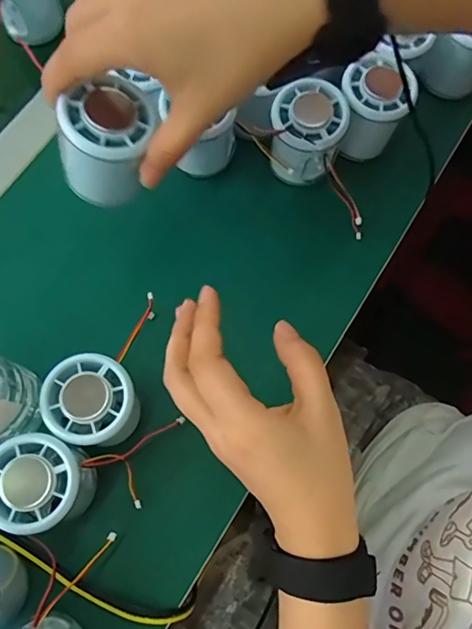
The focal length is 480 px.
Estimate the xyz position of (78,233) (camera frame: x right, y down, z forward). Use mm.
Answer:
(-139, -69, 426)

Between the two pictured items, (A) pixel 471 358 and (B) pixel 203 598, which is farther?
(A) pixel 471 358

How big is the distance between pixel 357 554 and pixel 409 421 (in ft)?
0.838

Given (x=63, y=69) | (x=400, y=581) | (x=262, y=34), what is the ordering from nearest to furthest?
(x=262, y=34) → (x=63, y=69) → (x=400, y=581)

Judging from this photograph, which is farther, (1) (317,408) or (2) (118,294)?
(2) (118,294)

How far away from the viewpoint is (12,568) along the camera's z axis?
29.0 centimetres

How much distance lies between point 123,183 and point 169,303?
0.151 metres

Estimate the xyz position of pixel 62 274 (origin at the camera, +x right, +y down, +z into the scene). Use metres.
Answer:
(-0.155, -0.033, 0.428)

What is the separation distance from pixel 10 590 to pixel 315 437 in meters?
0.218

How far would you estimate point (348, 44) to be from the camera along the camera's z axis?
9.60 inches

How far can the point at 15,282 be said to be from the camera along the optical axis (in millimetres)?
412

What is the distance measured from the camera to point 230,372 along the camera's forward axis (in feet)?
0.797

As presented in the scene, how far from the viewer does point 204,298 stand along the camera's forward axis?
10.26 inches

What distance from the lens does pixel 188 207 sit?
0.435m

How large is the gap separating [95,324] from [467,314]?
0.746m

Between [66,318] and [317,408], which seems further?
[66,318]

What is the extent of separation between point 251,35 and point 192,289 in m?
0.246

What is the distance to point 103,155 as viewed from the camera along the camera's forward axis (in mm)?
284

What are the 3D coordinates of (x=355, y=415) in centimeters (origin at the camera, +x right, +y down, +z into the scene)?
(13.1, 11.4, 51.7)

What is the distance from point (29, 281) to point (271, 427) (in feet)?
0.922

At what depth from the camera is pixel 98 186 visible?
0.322m

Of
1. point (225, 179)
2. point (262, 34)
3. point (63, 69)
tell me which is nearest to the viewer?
point (262, 34)

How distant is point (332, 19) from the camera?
0.233m
